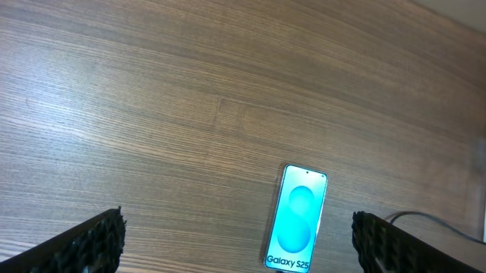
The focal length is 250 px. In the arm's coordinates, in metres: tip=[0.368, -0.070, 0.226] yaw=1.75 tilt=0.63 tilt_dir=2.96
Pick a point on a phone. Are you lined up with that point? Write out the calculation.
Phone: pixel (304, 181)
Spot straight below the gripper: (196, 185)
Error right in the picture: about 0.155 m
Error up in the picture: about 0.003 m
Picture right, in the arm's axes = (cos(yaw), sin(yaw)) = (cos(1.75), sin(1.75)) = (-0.178, 0.984)
Picture up, in the arm's axes = (-sin(yaw), cos(yaw)) = (-0.984, -0.178)
Move = error right * picture right + error up * picture up = 0.155 * (-0.178, 0.984) + 0.003 * (-0.984, -0.178) = (-0.031, 0.152) m
New position = tip + move = (0.368, -0.070) + (-0.031, 0.152) = (0.337, 0.082) m
Length of the move = sqrt((-0.031)^2 + 0.152^2) = 0.155 m
Lined up (within 0.02 m)? 0.155 >= 0.02, so no
